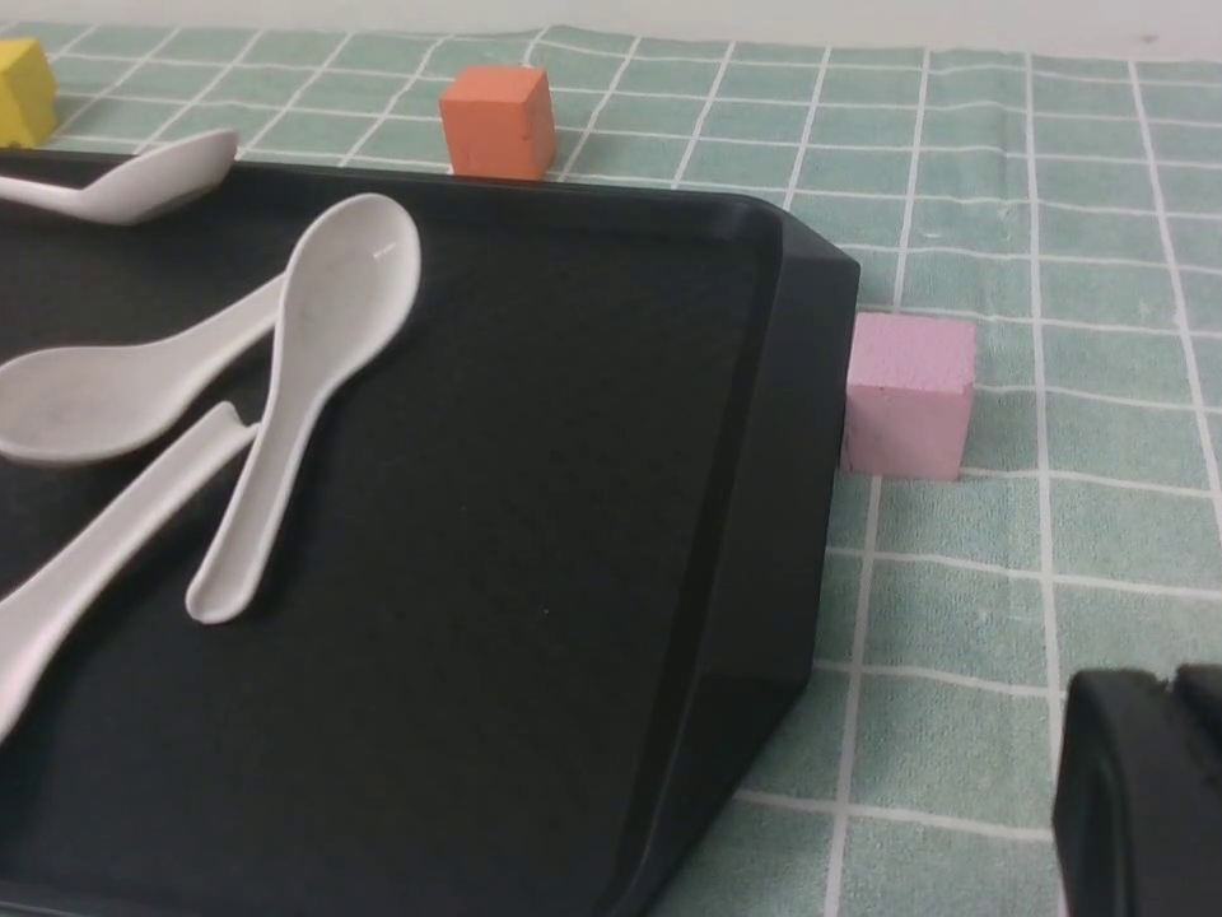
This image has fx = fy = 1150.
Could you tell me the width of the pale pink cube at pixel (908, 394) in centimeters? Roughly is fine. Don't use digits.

Three centimetres.

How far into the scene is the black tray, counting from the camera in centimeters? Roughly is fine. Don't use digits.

Thirty-two centimetres.

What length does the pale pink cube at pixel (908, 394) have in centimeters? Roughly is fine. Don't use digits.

Five centimetres.

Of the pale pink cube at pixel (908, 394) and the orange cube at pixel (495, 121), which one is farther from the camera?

The orange cube.

